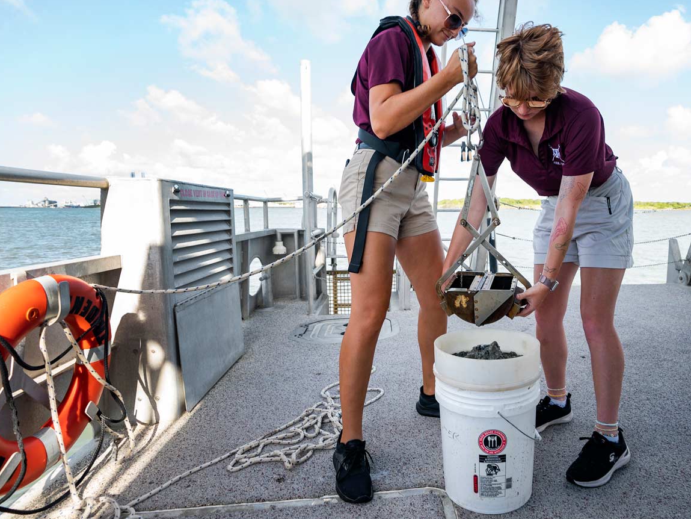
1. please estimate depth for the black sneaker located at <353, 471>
Maybe 1.70 m.
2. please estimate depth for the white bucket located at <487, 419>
Maybe 1.53 m.
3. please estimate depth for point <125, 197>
Maybe 2.13 m.
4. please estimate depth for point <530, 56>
Maybe 1.53 m.
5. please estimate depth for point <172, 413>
Maybe 2.20 m.
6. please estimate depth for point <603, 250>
Maybe 1.80 m.
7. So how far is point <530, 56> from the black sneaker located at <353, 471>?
Just about 1.37 m.
